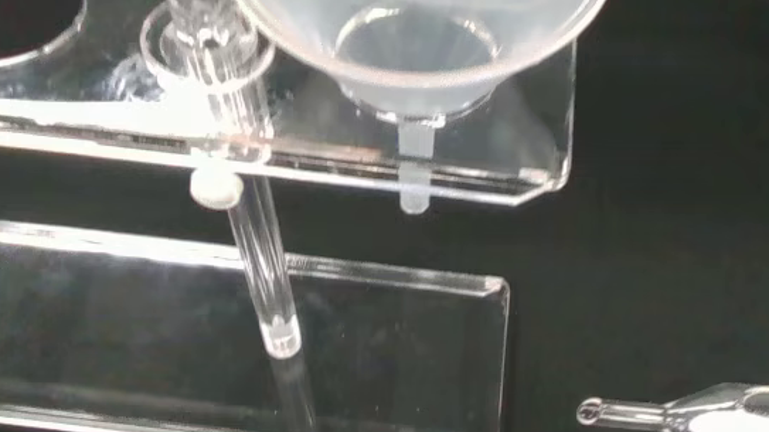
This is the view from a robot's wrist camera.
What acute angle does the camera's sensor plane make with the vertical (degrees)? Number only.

54

